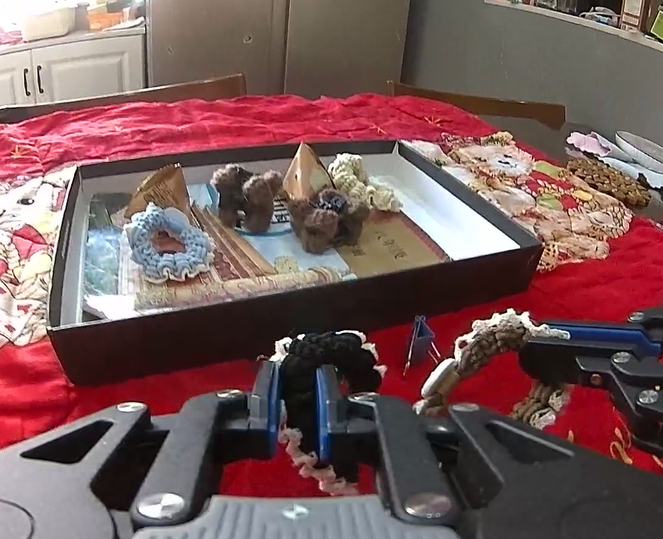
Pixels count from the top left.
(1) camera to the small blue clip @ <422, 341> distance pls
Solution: Around 25.0 cm.
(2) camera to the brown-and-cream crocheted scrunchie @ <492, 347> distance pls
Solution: Around 19.6 cm.
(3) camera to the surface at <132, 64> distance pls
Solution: Around 151.6 cm.
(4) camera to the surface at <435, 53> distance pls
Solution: Around 150.3 cm.
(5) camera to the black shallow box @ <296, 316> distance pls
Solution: Around 24.2 cm.
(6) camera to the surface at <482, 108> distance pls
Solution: Around 95.2 cm.
